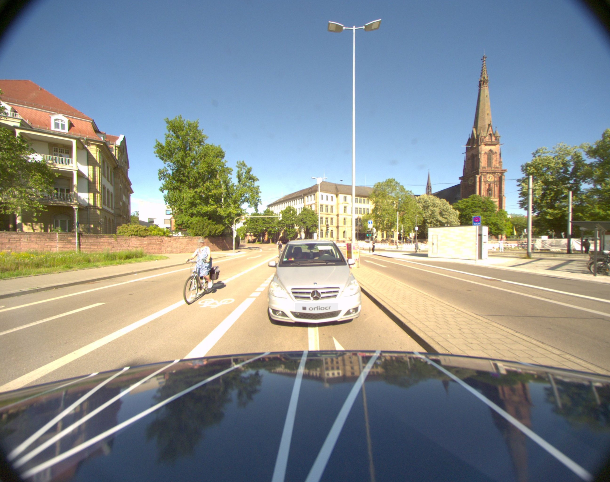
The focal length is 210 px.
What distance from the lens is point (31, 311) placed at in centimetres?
573

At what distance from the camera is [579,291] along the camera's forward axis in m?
7.18

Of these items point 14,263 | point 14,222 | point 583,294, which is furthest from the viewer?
point 14,222

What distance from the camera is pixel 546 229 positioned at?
4167 cm

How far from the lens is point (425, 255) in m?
23.1

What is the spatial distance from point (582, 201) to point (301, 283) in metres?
62.9

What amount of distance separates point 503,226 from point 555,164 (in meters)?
42.5

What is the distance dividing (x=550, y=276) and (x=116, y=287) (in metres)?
19.1

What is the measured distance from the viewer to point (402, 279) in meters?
9.01

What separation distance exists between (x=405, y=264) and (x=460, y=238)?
6.77 meters

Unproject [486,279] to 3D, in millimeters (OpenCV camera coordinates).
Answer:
(7977, 1610, 9483)

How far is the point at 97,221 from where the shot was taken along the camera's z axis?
98.0 feet

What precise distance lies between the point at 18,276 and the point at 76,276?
1.77 m

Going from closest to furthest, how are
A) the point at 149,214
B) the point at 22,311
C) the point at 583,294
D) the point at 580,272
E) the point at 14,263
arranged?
the point at 22,311
the point at 583,294
the point at 14,263
the point at 580,272
the point at 149,214

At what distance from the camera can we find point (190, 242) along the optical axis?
95.1 feet

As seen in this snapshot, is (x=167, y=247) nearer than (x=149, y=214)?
Yes

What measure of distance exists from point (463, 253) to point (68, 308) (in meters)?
23.0

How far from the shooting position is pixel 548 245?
3143cm

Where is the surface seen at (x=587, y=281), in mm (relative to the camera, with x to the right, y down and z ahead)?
(11606, 1580, 8823)

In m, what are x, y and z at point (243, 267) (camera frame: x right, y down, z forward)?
(-4.34, 1.63, 14.77)

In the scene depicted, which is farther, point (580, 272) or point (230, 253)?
point (230, 253)

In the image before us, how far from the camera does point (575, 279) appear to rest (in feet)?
30.7

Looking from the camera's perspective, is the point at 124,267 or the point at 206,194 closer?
the point at 124,267
